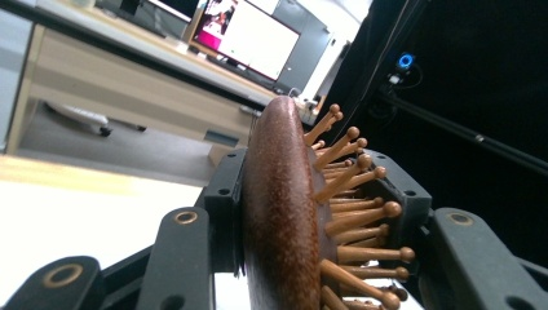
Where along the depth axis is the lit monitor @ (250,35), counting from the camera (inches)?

Around 68.3 in.

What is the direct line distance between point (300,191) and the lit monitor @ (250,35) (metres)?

Around 1.834 m.

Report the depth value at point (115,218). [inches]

Around 14.7 in.

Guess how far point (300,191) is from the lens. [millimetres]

Around 71 mm.

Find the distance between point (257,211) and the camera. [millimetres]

Around 73 mm.

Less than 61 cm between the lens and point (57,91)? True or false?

False.

